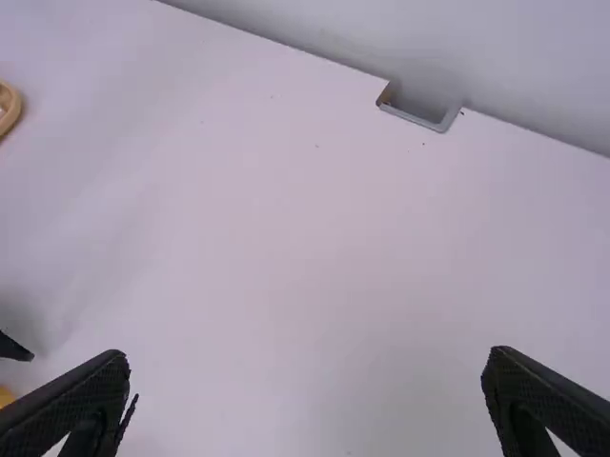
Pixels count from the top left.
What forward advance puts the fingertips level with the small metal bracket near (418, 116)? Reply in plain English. Counting only the direction the gripper points, the small metal bracket near (418, 116) is ahead of the jaw tips by 257 mm.
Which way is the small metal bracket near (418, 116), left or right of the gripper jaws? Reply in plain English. To center on the small metal bracket near (418, 116), the arm must translate right.
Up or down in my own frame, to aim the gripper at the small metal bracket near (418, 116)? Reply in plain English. To aim directly at the small metal bracket near (418, 116), the end effector must shift, in its own frame, up.
